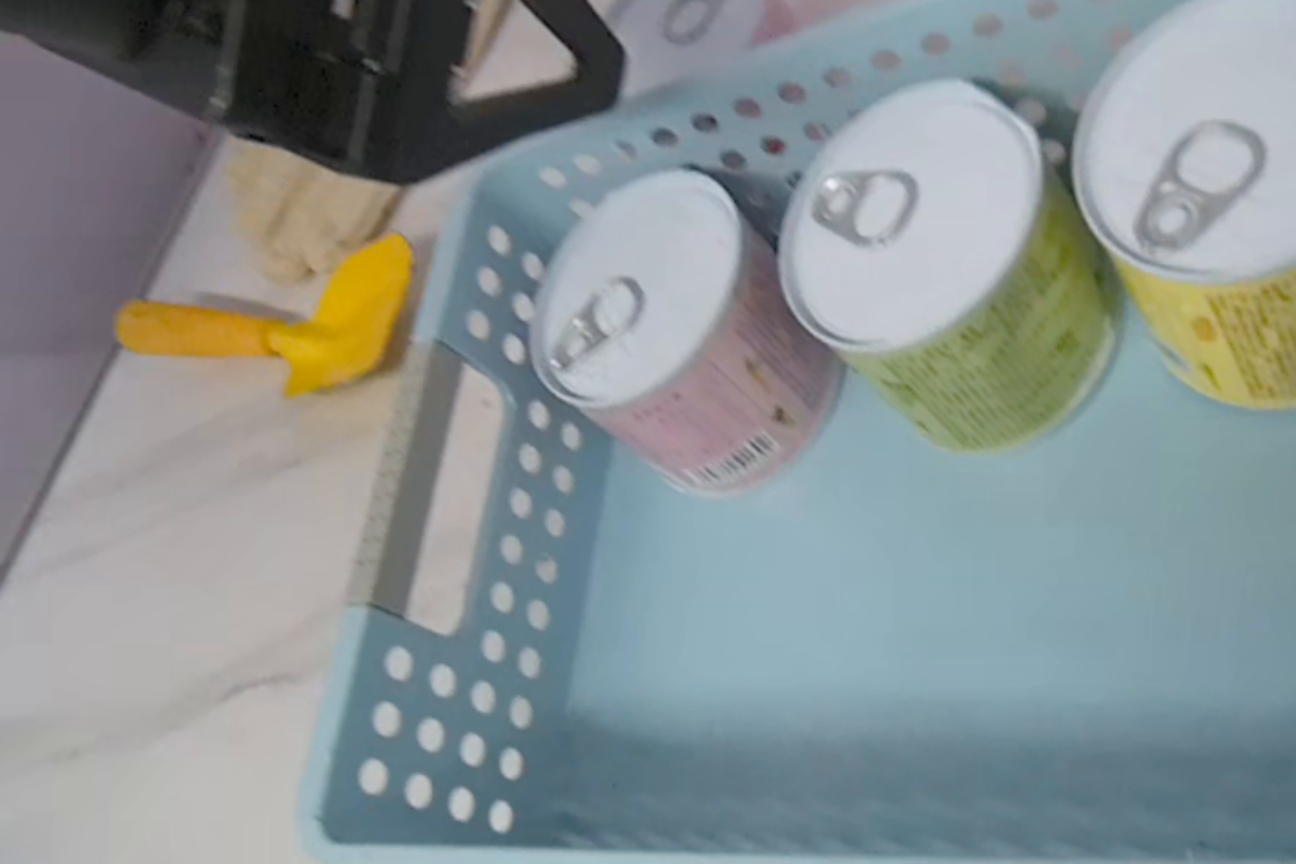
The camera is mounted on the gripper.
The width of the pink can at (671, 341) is 0.07m.
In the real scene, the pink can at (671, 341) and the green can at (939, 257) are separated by 0.08m, point to point.
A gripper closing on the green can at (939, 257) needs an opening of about 0.06m.
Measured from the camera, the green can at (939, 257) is 0.31m away.
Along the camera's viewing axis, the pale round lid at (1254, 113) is 0.28m out.
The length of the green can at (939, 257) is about 0.09m.
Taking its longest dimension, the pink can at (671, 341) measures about 0.09m.
